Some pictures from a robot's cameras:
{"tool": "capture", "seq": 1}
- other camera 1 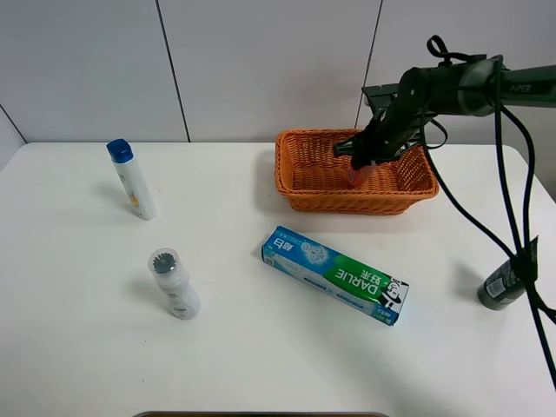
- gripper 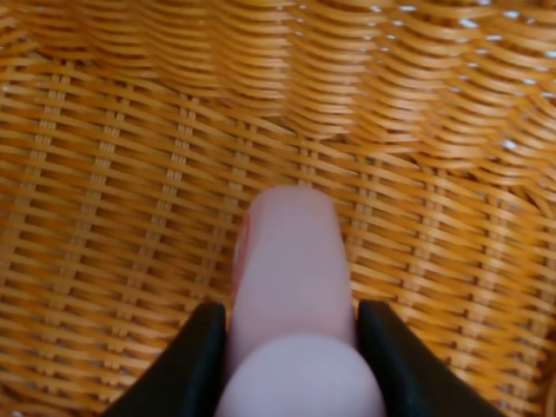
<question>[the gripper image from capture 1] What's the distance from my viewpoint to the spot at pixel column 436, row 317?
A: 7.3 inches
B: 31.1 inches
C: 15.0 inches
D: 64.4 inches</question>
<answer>A: 7.3 inches</answer>
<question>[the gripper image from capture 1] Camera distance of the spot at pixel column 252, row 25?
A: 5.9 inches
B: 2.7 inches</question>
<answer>A: 5.9 inches</answer>
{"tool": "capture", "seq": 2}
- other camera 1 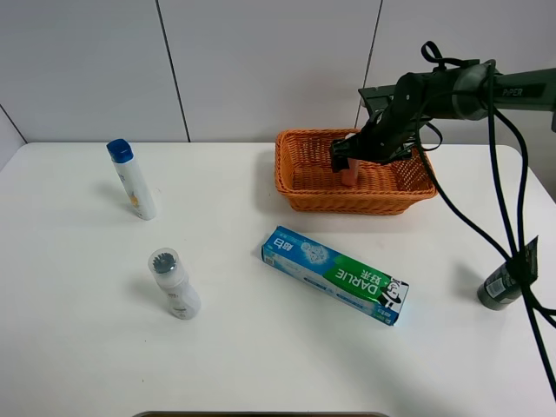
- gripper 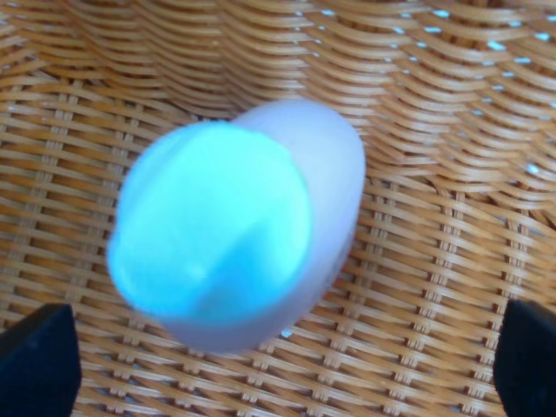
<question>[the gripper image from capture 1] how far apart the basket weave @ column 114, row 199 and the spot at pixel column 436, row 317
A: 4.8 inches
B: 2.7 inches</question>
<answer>A: 4.8 inches</answer>
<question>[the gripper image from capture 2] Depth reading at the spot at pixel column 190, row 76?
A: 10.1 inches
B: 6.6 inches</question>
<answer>B: 6.6 inches</answer>
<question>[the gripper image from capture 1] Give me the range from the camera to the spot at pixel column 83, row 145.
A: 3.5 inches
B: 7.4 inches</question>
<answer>B: 7.4 inches</answer>
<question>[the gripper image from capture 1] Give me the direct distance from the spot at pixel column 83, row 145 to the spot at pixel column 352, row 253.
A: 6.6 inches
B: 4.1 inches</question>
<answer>B: 4.1 inches</answer>
